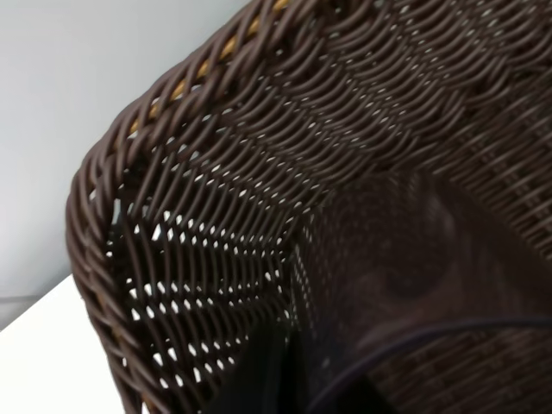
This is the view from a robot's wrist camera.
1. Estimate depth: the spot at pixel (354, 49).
The camera is 16.6 centimetres from the spot at pixel (354, 49).
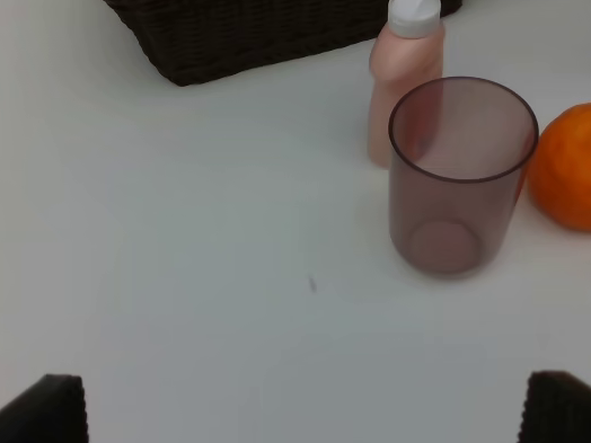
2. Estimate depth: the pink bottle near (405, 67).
The camera is 38.9 centimetres from the pink bottle near (405, 67).
